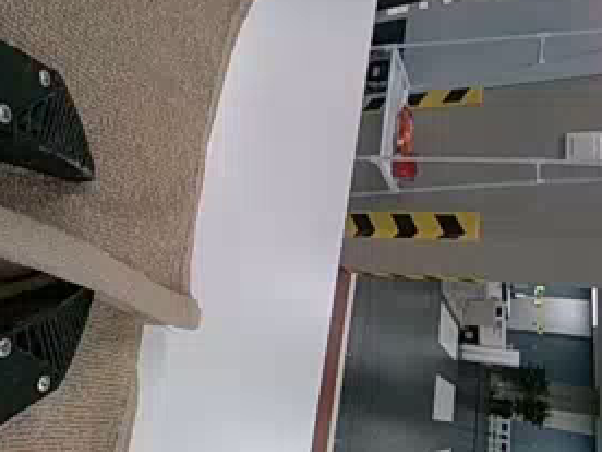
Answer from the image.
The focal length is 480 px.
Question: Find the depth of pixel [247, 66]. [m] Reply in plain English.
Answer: Somewhere near 0.34 m.

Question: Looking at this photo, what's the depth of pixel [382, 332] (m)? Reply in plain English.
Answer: Depth: 3.95 m.

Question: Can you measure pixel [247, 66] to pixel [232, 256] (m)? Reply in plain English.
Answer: Looks like 0.14 m.

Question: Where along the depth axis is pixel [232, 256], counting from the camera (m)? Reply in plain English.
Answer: I'd estimate 0.32 m.

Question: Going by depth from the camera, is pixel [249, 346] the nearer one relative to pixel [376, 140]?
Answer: Yes

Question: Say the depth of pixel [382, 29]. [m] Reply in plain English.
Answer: 2.56 m from the camera.

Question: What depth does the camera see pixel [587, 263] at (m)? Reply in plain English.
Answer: About 2.16 m from the camera.

